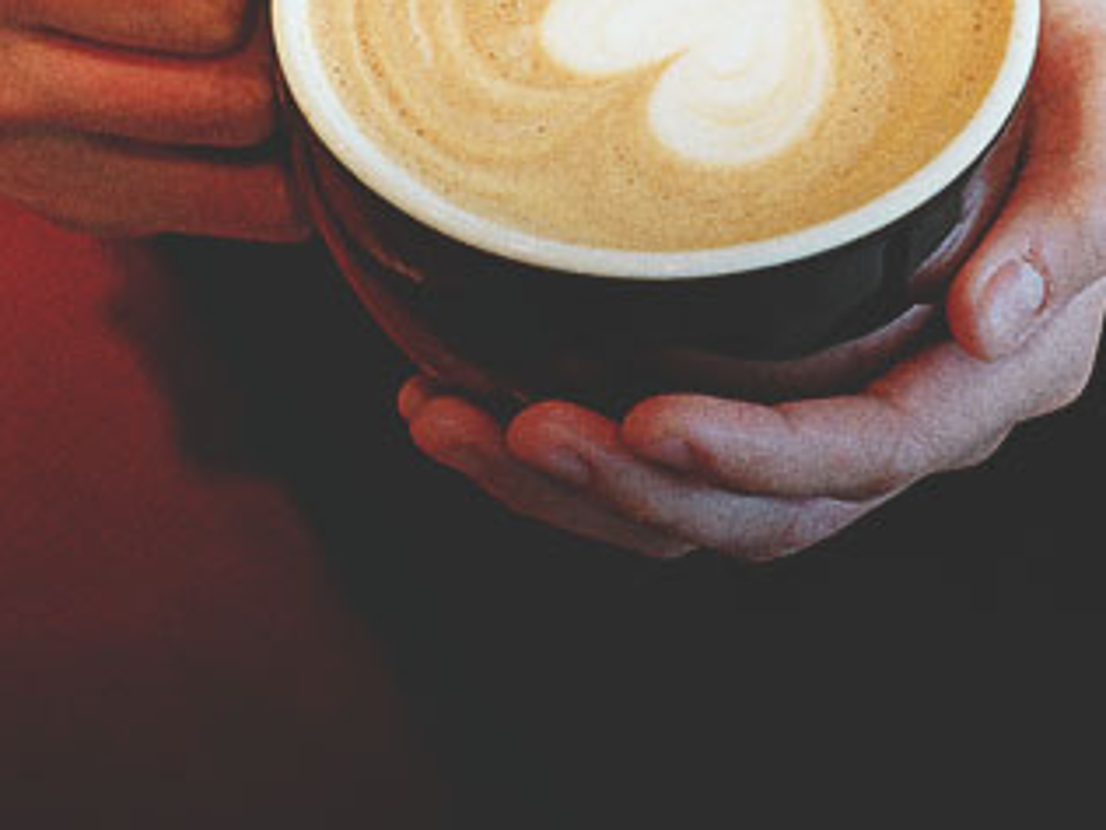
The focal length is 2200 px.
Let me know the depth of the cup rim.
~11.0 inches
Where along the depth axis is the dark brown ceramic mug, counting from the camera?
~12.8 inches
Which lies at a shorter distance from the camera: the cup body or the spot at pixel column 295, row 295?
the cup body
Please tell me the depth of the spot at pixel column 544, row 709 as seen from the camera.
~16.7 inches
Along the viewing direction, how far away is the spot at pixel column 316, row 698?
~17.4 inches
what's the real distance the spot at pixel column 295, row 295 to the dark brown ceramic mug @ column 656, row 68
~5.9 inches
Let me know the depth of the spot at pixel column 866, row 618.
~16.2 inches
